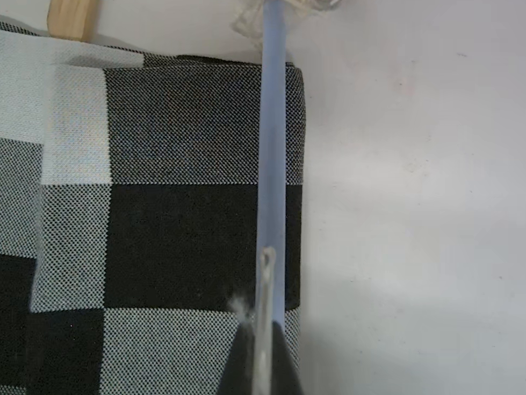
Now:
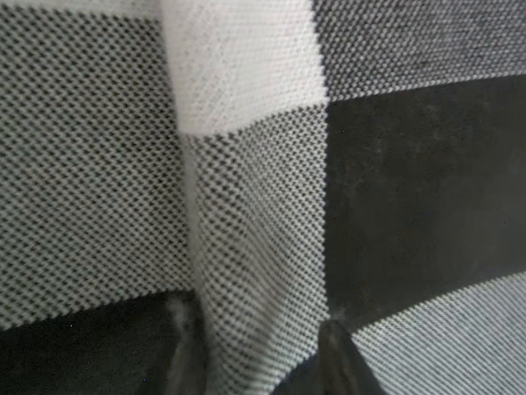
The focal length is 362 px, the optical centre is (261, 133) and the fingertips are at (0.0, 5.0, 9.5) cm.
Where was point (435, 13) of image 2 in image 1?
[176, 150]
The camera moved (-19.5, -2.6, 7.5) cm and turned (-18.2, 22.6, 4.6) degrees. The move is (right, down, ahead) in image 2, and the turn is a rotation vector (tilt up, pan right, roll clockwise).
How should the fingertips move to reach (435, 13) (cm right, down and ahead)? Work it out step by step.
In image 1: (176, 150)
Lens distortion: small
With the camera's turn undone = (176, 150) rotated by (18.2, -22.6, -4.6) degrees = (-12, 38)
Parallax in x = -12 - 435 = -447 px
Pixels from centre = -12 - 261 = -273 px
Depth = (focal length * move right - pixels from centre * move ahead) / parallax = (362 * (-19.5) - (-273) * 7.5) / (-447) = (-7059 - (-2047.5)) / (-447) = -5011.5 / (-447) = 11.2 cm
Right of the camera ≈ 5.4 cm
Down from the camera ≈ -3.5 cm
From the fingertips = (right, down, depth) - fingertips = (5.4, -3.5, 11.2) - (0.0, 5.0, 9.5) = (5.4, -8.5, 1.7) cm
Is that point where the fingertips would close? no
